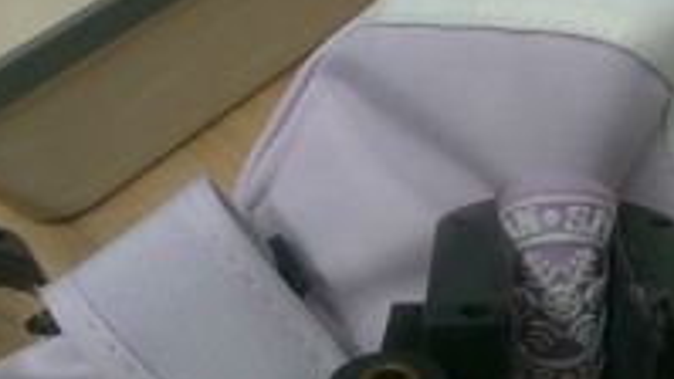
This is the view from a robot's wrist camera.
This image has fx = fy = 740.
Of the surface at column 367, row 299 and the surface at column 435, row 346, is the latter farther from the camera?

nope

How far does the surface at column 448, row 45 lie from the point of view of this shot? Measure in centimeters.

9.5cm

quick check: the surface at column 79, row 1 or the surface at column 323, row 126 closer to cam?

the surface at column 323, row 126

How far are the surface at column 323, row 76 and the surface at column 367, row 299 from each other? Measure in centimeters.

3.4cm

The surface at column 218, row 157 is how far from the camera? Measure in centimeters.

34.0cm

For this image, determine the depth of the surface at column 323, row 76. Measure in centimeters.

11.2cm

